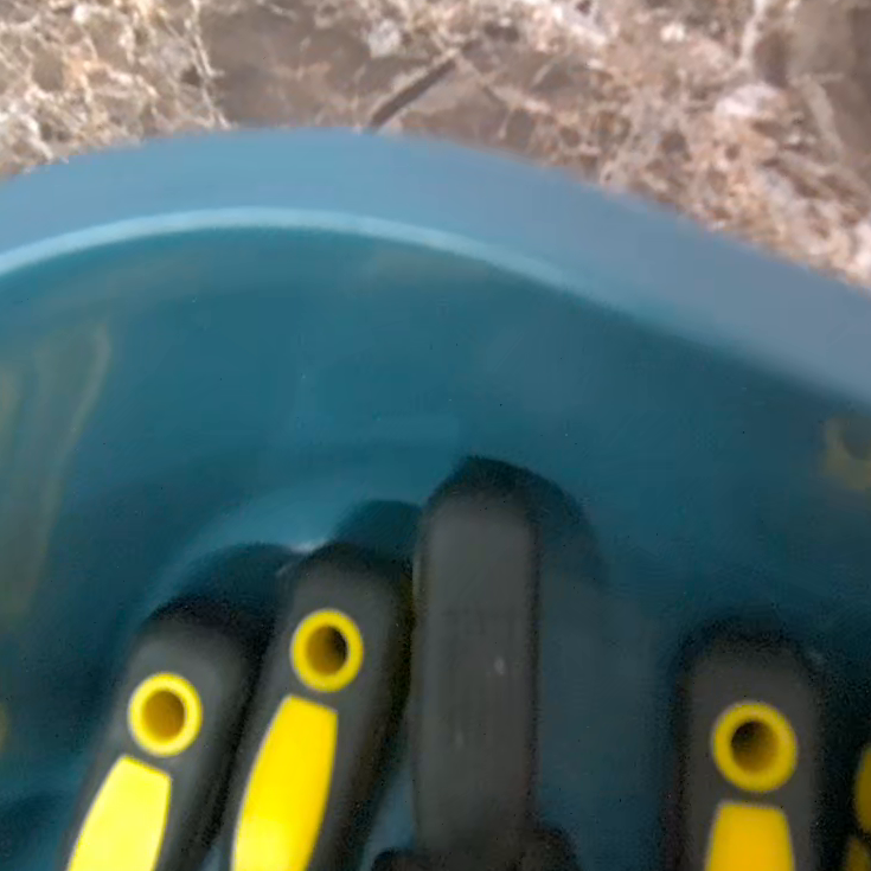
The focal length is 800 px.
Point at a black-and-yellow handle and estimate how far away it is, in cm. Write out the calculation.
Position in the image: (333, 679)
Edge pixels: (224, 825), (354, 862)
Span in the image = sqrt((354 - 224)^2 + (862 - 825)^2) = 135 px
True span ≈ 1.5 cm
Depth = focal length * true span / span in the image = 800 * 1.5 / 135 = 8.9 cm
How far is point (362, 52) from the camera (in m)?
0.12
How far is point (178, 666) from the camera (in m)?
0.09
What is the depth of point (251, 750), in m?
0.09
